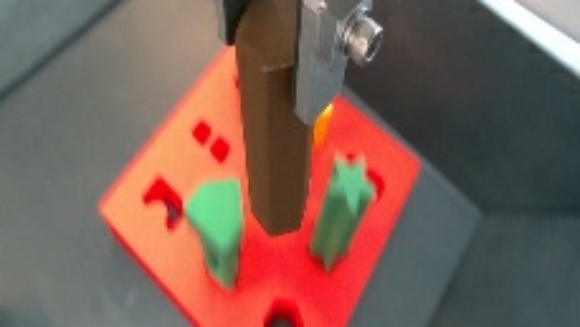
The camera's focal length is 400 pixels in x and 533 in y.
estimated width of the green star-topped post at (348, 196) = 1.1 in
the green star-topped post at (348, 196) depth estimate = 10.9 in
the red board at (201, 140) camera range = 16.9 in
